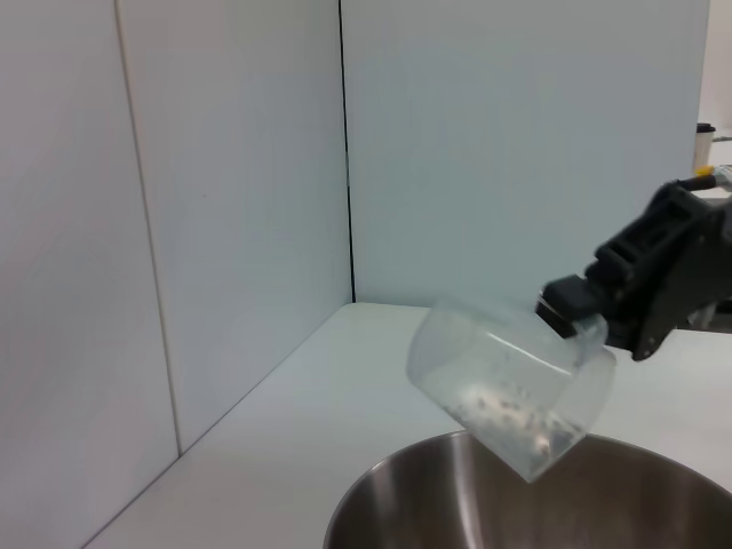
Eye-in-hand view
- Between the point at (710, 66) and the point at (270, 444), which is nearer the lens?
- The point at (270, 444).
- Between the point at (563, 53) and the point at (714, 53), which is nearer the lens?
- The point at (563, 53).
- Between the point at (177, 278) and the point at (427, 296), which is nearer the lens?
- The point at (177, 278).
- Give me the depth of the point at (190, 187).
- About 21.8 in.
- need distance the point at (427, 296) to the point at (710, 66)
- About 69.5 in.
